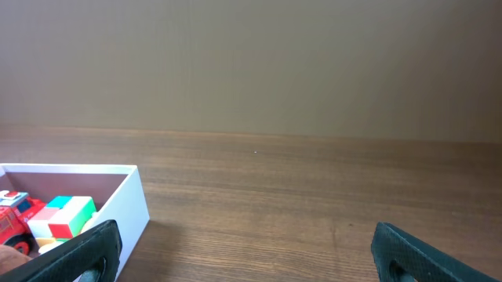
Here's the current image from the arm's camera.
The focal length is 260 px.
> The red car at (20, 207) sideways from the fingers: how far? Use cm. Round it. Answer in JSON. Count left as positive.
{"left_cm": 28}
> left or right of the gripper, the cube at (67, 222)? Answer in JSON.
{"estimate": "left"}
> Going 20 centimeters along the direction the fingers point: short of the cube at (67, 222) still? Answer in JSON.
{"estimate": false}
